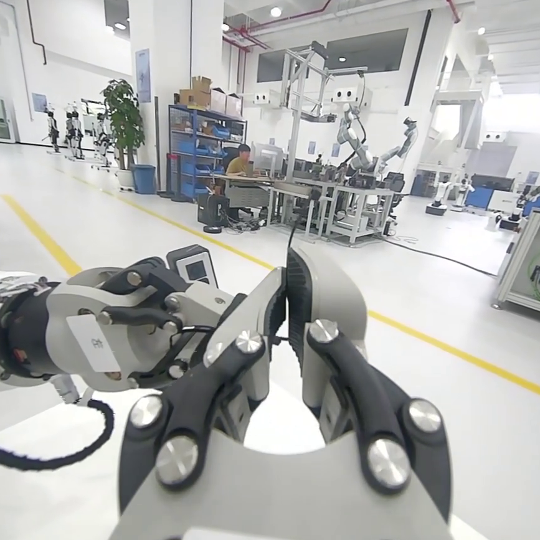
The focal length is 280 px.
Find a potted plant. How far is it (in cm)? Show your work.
Location: (121, 104)
Edge pixels: (113, 135), (143, 130)
Size in pixels = √((143 − 113)² + (135 − 130)²) = 30 px
Actual size ≈ 52.9 cm
Depth = focal length × actual size ÷ size in pixels = 280 × 52.9 ÷ 30 = 493.7 cm
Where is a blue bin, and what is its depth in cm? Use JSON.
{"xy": [144, 172], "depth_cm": 499.7}
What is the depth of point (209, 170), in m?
4.85
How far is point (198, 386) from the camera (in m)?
0.07
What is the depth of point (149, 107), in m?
4.70
